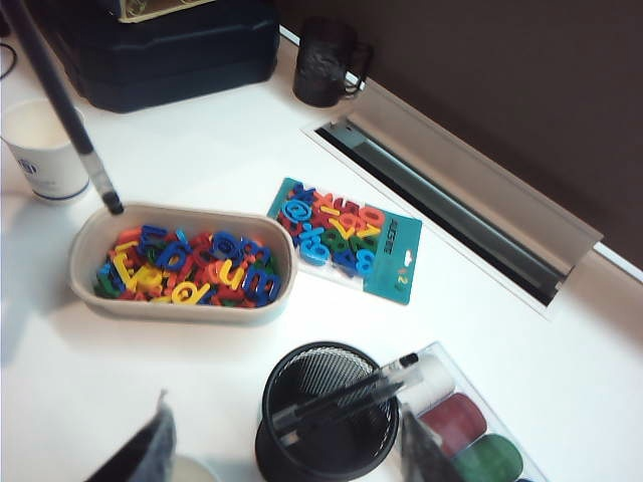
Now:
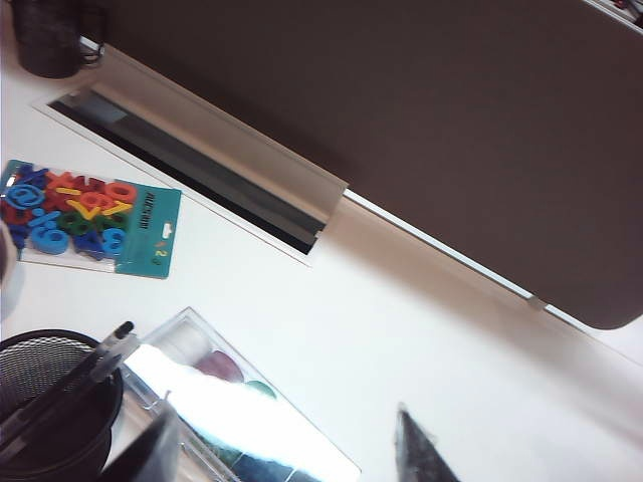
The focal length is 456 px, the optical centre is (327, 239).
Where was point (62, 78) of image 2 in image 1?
[325, 107]
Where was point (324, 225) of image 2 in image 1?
[564, 276]
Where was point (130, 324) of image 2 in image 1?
[415, 356]
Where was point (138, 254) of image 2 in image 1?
[383, 277]
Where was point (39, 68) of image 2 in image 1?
[310, 98]
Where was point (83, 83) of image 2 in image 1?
[342, 113]
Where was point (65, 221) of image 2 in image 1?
[327, 237]
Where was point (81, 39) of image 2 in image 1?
[346, 73]
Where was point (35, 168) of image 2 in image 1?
[305, 186]
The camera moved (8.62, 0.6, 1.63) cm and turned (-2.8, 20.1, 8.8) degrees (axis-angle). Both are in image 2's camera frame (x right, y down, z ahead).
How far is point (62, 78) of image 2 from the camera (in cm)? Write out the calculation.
Same point in image 1: (325, 107)
Lens distortion: small
With the camera's turn undone = (325, 107) rotated by (2.8, -20.1, -8.8) degrees = (132, 86)
Disparity in x = 132 − 62 = 70 px
Pixels from centre = 132 − 327 = -195 px
Depth = (focal length × move right − pixels from centre × move ahead) / disparity = (456 × 8.62 − (-195) × 1.63) / 70 = (3930.72 − (-317.85)) / 70 = 4248.57 / 70 = 60.7 cm
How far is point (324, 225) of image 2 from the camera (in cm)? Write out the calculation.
Same point in image 1: (564, 276)
Lens distortion: small
With the camera's turn undone = (564, 276) rotated by (2.8, -20.1, -8.8) degrees = (387, 230)
Disparity in x = 387 − 324 = 63 px
Pixels from centre = 387 − 327 = 60 px
Depth = (focal length × move right − pixels from centre × move ahead) / disparity = (456 × 8.62 − 60 × 1.63) / 63 = (3930.72 − 97.8) / 63 = 3832.92 / 63 = 60.8 cm
